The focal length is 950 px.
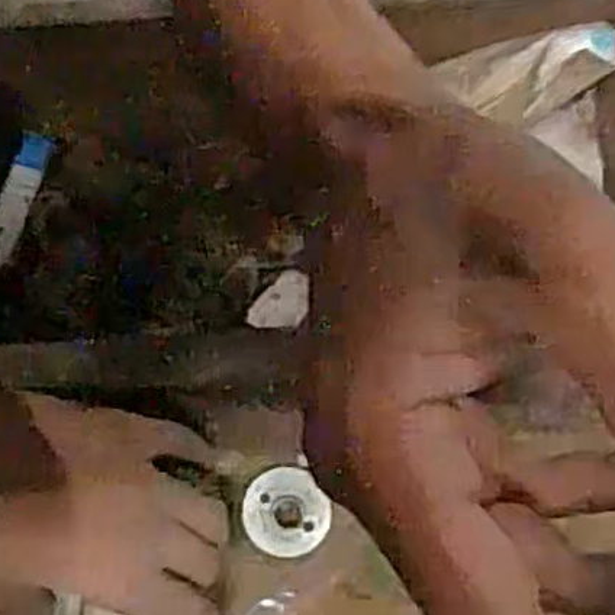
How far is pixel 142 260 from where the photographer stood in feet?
1.587

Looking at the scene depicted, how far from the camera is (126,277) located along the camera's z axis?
48.1 centimetres

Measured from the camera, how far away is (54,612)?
432mm

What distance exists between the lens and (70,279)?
1.560ft

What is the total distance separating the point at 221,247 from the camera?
488 millimetres

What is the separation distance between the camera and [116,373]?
479 mm

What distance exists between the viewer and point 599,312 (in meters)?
0.178

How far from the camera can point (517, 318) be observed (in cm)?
18.2

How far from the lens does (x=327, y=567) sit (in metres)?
0.476
